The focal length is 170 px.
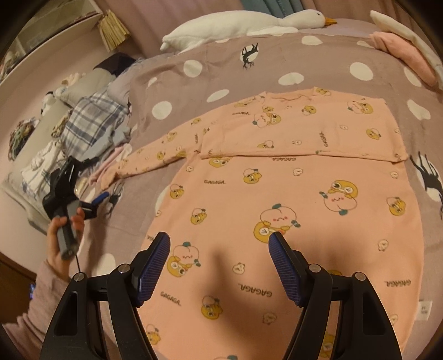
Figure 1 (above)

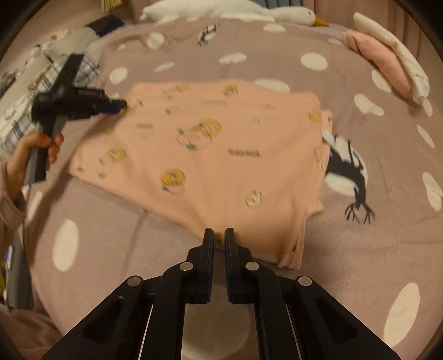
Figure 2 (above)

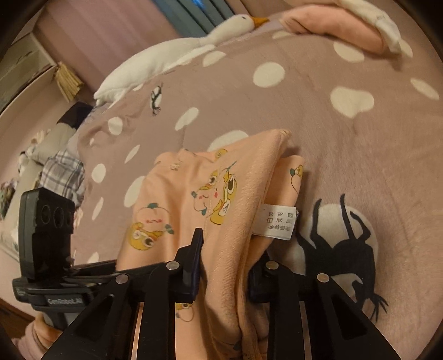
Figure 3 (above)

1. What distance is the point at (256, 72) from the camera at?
Roughly 0.279m.
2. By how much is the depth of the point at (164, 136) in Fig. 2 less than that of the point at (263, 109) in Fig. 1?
0.097m.
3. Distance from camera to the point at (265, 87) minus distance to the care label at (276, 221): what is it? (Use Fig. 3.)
Roughly 0.173m.
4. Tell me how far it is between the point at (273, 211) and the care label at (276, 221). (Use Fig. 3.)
Roughly 0.006m.
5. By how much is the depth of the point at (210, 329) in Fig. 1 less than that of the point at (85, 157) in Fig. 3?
0.428m.
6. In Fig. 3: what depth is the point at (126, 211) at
Roughly 0.264m.
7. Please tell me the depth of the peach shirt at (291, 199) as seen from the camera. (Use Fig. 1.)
Roughly 0.176m.
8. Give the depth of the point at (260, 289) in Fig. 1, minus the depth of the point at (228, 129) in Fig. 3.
-0.107m.
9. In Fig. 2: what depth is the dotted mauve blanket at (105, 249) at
Roughly 0.134m.
